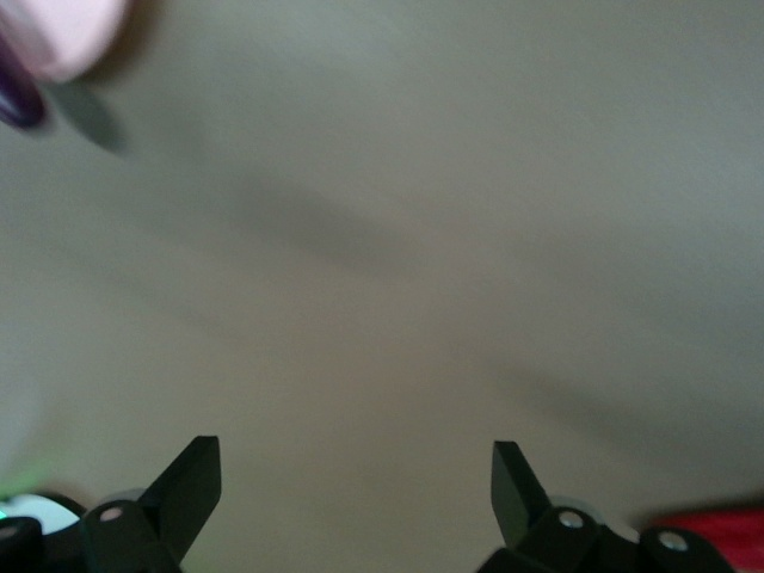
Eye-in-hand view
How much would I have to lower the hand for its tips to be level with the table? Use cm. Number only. 18.8
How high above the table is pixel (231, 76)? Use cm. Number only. 0.0
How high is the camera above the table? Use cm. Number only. 31.6
